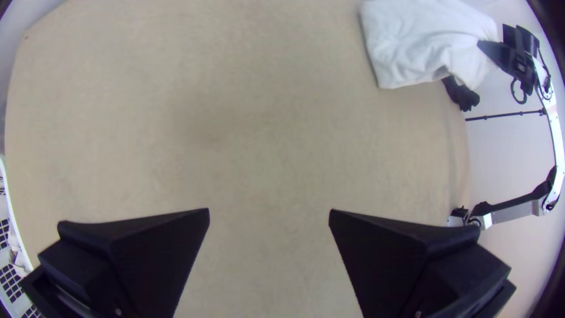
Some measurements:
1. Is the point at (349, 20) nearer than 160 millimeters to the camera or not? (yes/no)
No
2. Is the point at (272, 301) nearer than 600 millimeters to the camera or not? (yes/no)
Yes
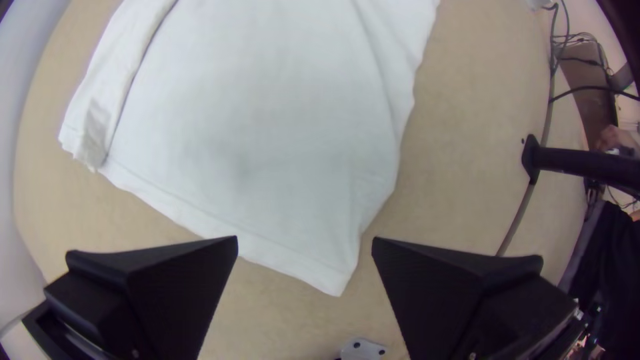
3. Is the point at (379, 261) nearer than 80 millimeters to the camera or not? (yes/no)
No
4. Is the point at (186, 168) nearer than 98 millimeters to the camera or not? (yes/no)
No
